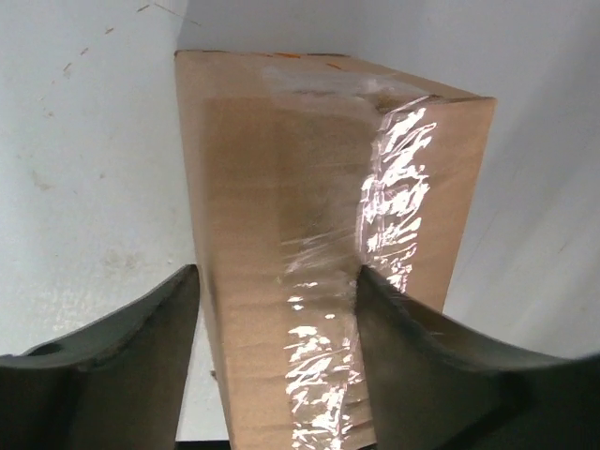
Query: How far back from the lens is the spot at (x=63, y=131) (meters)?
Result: 0.201 m
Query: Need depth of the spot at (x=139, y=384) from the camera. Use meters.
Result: 0.081 m
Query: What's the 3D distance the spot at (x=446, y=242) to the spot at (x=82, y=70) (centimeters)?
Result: 18.5 cm
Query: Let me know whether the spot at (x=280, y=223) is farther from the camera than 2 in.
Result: Yes
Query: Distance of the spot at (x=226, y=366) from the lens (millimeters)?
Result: 150 mm
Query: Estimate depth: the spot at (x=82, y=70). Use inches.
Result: 7.6 in
